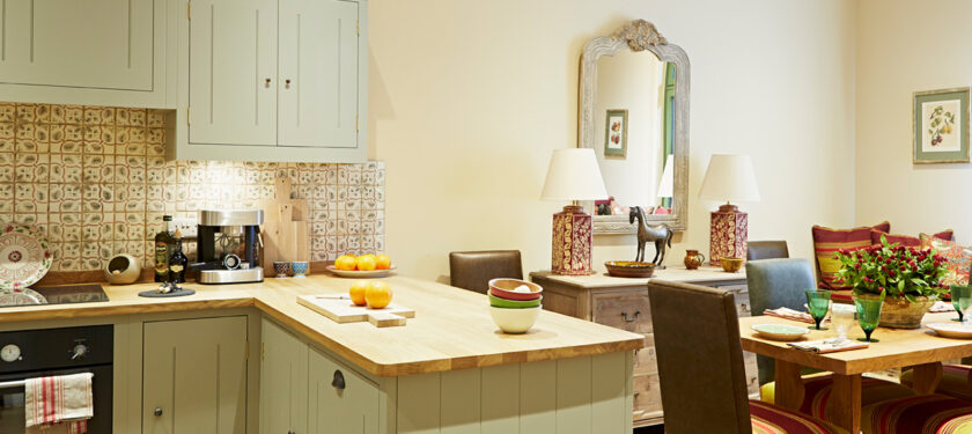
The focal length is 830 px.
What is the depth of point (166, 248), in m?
3.33
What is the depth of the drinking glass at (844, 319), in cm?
260.5
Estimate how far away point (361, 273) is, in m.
3.63
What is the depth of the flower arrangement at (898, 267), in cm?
281.2
